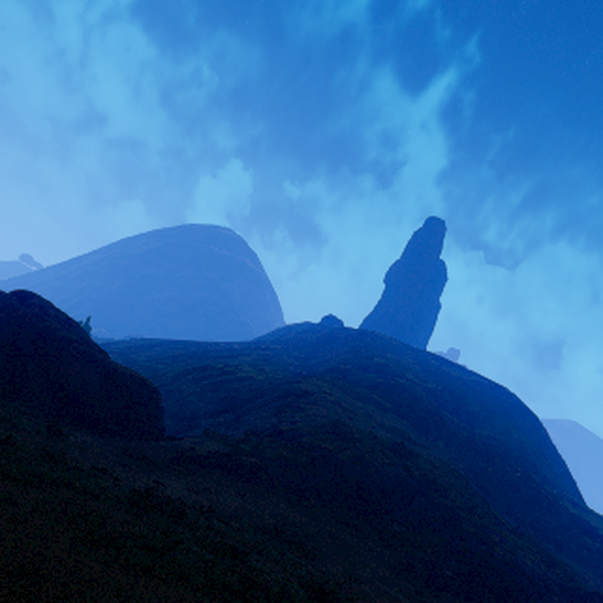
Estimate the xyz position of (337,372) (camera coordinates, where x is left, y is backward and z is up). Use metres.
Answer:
(-3.79, -63.99, -7.70)

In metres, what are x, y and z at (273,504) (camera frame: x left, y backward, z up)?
(1.17, -24.00, -8.41)

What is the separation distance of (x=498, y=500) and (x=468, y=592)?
86.5ft

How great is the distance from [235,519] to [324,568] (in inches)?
135

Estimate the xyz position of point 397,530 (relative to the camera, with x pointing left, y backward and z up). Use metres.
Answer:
(-4.46, -26.67, -10.57)

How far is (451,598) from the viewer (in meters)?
24.5

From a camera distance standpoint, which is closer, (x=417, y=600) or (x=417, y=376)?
(x=417, y=600)

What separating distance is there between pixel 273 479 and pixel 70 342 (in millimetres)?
11420

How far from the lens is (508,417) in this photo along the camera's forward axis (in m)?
69.8

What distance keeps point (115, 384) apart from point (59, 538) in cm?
1958

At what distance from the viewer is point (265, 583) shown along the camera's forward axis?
11269mm

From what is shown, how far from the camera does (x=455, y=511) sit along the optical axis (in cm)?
3298

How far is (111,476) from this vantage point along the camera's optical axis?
632 inches

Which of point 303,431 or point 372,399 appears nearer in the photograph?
point 303,431

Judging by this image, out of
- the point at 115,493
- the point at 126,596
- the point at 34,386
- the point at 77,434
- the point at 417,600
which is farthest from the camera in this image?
the point at 34,386

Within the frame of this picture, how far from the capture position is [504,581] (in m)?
28.2

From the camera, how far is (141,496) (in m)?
13.8

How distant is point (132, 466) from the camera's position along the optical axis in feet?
67.1

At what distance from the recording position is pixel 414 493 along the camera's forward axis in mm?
31866

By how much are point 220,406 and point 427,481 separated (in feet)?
62.7

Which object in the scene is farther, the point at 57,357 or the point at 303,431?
the point at 303,431

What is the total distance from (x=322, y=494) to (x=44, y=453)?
1612 centimetres

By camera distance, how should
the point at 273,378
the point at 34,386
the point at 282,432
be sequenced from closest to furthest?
the point at 34,386 < the point at 282,432 < the point at 273,378
